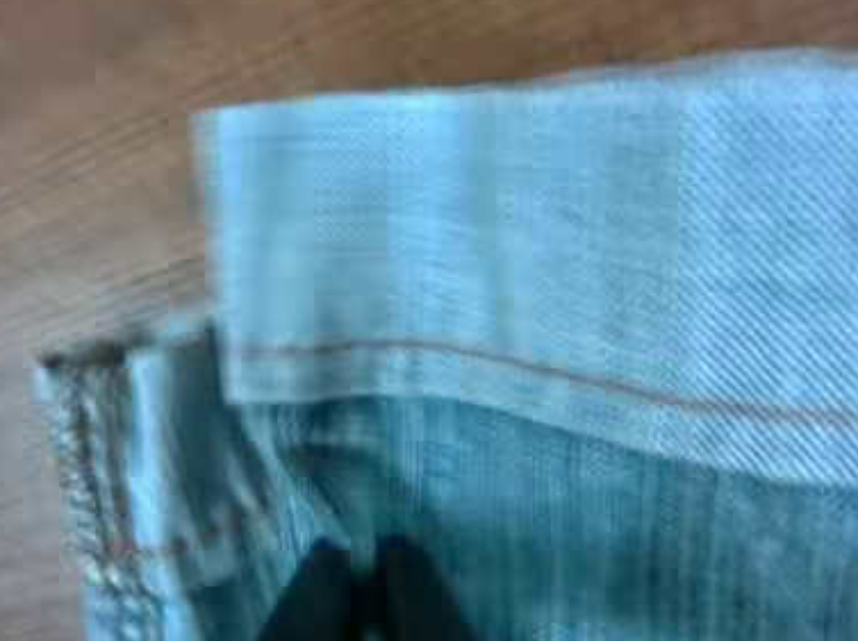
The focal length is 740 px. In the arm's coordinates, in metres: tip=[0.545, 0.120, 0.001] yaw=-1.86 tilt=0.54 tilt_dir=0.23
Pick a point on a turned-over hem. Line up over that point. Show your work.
Turned-over hem: at (572, 237)
Going straight down, the gripper lands at: (400, 549)
Error right in the picture ≈ 0.024 m
Error up in the picture ≈ 0.041 m
Picture right, in the arm's axes = (cos(yaw), sin(yaw)) = (cos(-1.86), sin(-1.86)) = (-0.285, -0.958)
Picture up, in the arm's axes = (-sin(yaw), cos(yaw)) = (0.958, -0.285)
Move = error right × picture right + error up × picture up = 0.024 × (-0.285, -0.958) + 0.041 × (0.958, -0.285) = (0.032, -0.035) m
New position = tip + move = (0.545, 0.120) + (0.032, -0.035) = (0.577, 0.085) m
Distance to move = √(0.032² + (-0.035)²) = 0.047 m
Lined up already (within 0.02 m)? 0.047 ≥ 0.02, so no
